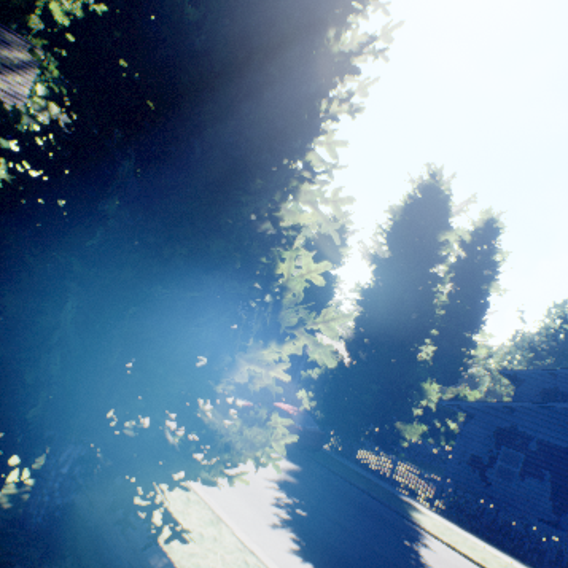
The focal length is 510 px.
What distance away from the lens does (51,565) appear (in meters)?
7.03

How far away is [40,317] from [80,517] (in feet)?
14.5

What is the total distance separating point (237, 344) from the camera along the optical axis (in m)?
7.23

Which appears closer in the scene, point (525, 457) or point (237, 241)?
point (237, 241)

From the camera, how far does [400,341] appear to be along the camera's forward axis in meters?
25.3

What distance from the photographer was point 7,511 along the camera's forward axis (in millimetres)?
8077

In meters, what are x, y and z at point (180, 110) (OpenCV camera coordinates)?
(-1.46, -2.46, 7.48)

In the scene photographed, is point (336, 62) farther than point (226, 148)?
Yes

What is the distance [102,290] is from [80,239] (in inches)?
32.0

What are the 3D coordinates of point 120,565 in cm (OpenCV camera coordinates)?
(-227, 394, 706)

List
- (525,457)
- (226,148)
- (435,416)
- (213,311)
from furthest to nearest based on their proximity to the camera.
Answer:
(435,416), (525,457), (213,311), (226,148)

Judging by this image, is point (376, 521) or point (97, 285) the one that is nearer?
point (97, 285)

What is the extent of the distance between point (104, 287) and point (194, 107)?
2.91 metres

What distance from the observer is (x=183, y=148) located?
8.10 metres

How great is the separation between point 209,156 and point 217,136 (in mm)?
358

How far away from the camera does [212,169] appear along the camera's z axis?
23.1 ft

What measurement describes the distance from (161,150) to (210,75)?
4.62 ft

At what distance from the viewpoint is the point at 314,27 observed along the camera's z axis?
25.3 ft

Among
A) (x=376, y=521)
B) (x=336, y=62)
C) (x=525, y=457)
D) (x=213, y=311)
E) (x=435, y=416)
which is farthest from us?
(x=435, y=416)

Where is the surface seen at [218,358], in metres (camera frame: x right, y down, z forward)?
(-0.99, 1.17, 7.87)

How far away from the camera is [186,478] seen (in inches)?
312

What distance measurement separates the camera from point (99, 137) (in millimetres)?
6594

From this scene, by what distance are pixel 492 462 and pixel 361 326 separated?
891 cm
